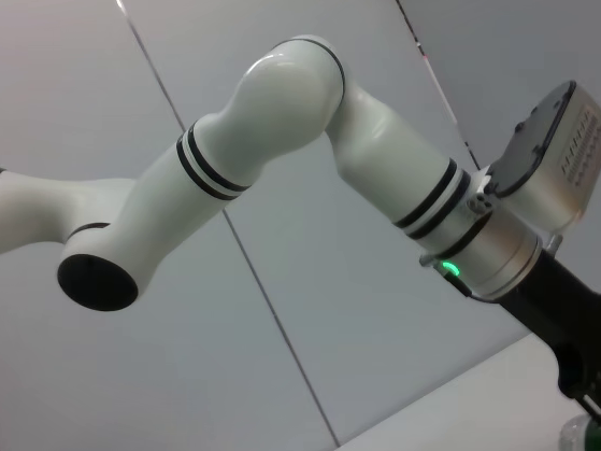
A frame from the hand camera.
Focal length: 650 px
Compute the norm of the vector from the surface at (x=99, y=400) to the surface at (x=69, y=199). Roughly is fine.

43 cm

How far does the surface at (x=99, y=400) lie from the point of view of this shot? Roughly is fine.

88 cm

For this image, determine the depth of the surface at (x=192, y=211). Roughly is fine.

51 cm

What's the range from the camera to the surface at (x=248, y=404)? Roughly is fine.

92 cm

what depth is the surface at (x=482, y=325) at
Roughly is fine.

100 cm

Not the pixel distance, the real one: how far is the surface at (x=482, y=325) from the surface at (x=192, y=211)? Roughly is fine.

64 cm

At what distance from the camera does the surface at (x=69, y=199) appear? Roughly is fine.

55 cm

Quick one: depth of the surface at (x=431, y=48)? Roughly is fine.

102 cm

